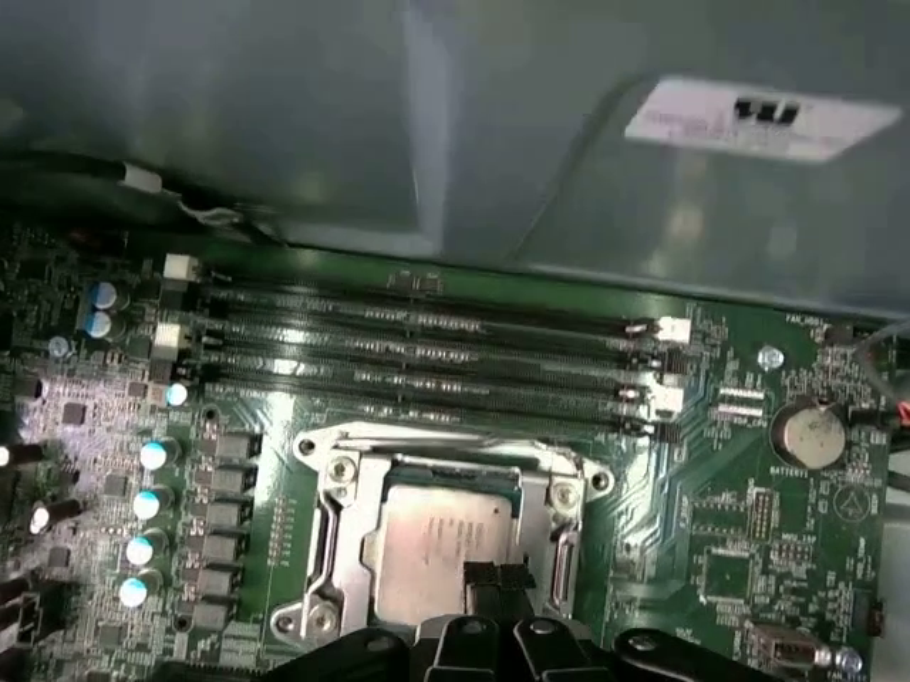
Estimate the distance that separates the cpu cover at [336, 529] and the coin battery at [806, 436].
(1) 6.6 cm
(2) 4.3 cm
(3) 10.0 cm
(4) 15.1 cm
(4) 15.1 cm
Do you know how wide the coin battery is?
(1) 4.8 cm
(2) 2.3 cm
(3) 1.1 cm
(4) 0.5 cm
(2) 2.3 cm
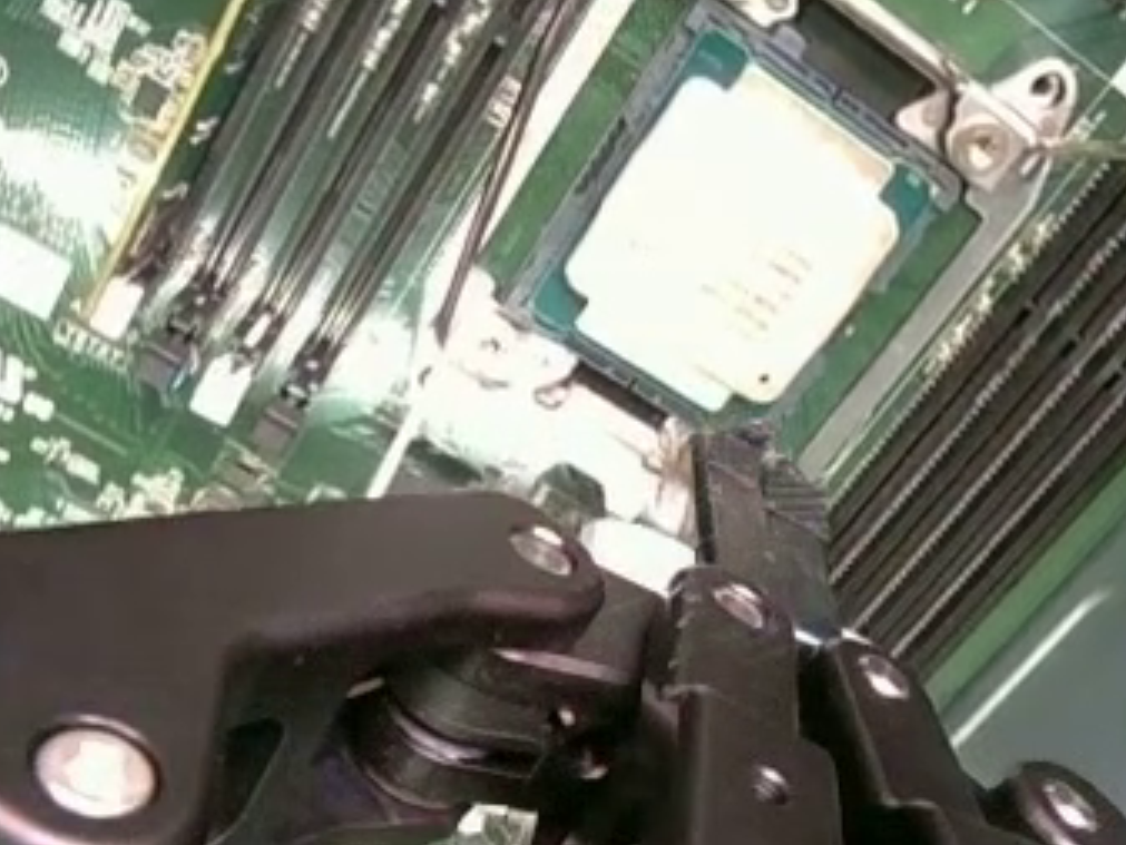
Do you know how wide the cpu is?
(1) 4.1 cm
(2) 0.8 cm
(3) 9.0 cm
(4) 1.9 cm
(1) 4.1 cm
